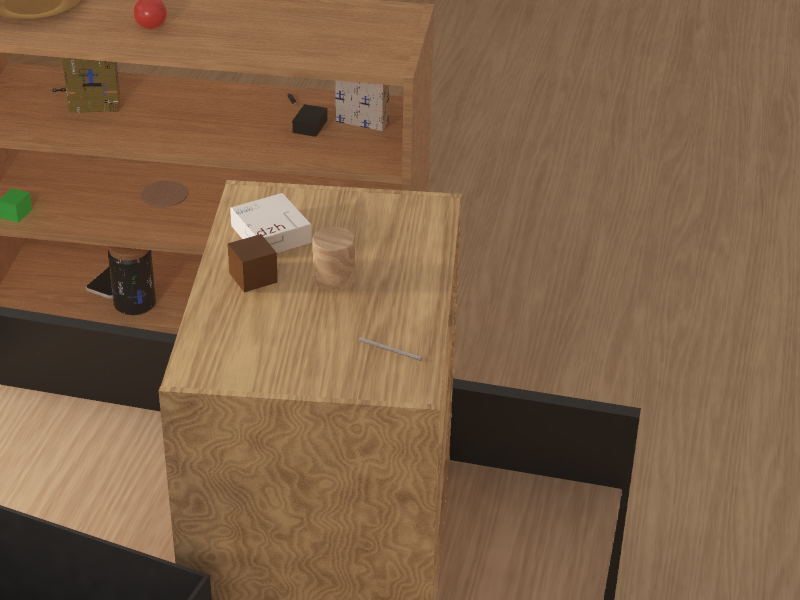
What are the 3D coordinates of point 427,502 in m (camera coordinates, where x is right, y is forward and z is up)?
(0.030, 1.721, -0.218)

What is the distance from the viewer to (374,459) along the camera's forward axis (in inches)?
66.54

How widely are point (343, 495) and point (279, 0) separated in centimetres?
159.4

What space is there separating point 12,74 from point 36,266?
42.7 centimetres

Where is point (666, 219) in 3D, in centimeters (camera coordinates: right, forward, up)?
(73.6, 441.2, 22.2)

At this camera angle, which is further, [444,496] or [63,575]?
[444,496]

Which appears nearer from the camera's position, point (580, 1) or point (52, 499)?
point (52, 499)

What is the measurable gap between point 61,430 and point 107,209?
105.1cm

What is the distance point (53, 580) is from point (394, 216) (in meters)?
0.590

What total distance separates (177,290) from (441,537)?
142.2 cm

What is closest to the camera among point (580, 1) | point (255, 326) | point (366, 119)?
point (255, 326)

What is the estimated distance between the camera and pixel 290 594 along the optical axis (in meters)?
1.825

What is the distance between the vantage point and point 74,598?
6.159ft

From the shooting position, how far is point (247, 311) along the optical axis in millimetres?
1772

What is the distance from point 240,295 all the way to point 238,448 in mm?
190

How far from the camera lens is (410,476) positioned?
170.0 centimetres

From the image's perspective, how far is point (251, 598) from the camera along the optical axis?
1835mm

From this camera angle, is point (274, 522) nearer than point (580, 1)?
Yes

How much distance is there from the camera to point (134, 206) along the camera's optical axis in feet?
10.706

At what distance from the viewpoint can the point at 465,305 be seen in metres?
4.079

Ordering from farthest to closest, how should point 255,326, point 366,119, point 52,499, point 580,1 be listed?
1. point 580,1
2. point 366,119
3. point 52,499
4. point 255,326

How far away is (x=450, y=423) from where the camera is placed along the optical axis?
2183 mm

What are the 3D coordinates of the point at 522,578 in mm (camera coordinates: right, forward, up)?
(158, 2059, -359)
